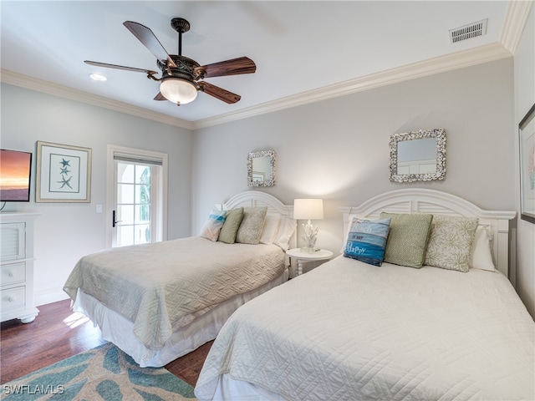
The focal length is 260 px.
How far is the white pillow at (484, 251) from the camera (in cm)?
210.0
